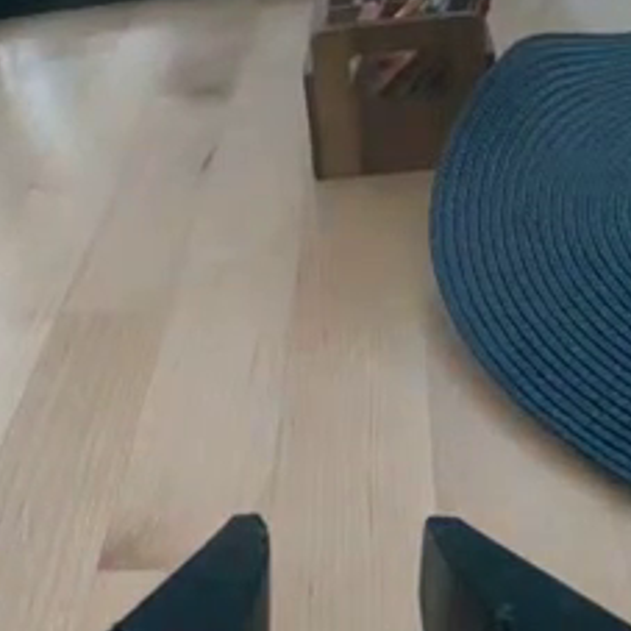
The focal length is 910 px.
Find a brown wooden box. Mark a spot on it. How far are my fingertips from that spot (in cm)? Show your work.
Where the fingertips would meet: at (339, 580), depth: about 10.9 cm
Brown wooden box: at (376, 132), depth: about 39.2 cm
Forward = object depth - fingertip depth = 39.2 - 10.9 = 28.3 cm
Right of the fingertips: about 4.4 cm
Down from the fingertips: about -14.7 cm
Distance = sqrt(forward^2 + right^2 + down^2) = sqrt(28.3^2 + 4.4^2 + (-14.7)^2) = 32.2 cm
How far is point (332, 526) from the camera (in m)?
0.256
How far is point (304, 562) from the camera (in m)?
0.248
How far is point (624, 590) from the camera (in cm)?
22.5
